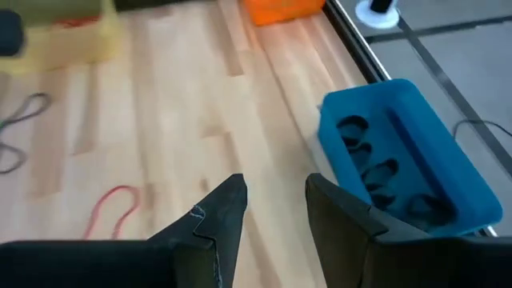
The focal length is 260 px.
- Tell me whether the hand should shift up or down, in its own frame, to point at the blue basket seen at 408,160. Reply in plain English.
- You'd move down.
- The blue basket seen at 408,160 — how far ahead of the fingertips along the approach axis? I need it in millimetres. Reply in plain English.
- Approx. 216 millimetres.
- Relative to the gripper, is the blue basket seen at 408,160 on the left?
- no
